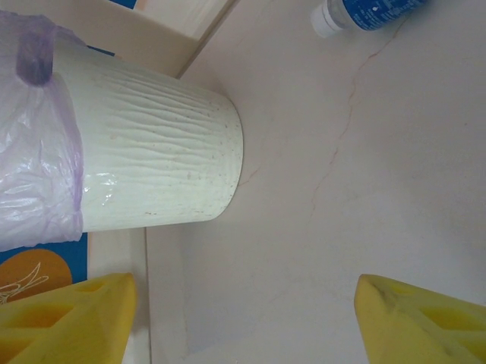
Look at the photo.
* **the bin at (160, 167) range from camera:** 14 inches
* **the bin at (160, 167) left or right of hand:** left
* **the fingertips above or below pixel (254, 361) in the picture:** above
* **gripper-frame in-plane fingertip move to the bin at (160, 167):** left: 4 inches, down: 3 inches
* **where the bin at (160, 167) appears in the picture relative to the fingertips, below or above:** above
